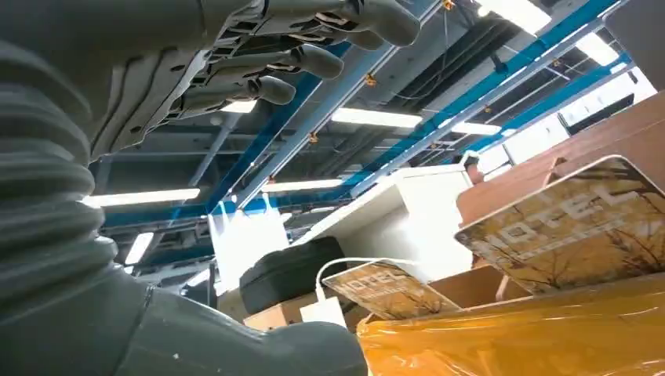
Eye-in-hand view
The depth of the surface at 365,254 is 78.4 cm.
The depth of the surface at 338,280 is 16.2 cm.
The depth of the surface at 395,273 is 13.9 cm.
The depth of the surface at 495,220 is 9.9 cm.
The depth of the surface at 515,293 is 13.5 cm.
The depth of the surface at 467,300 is 18.0 cm.
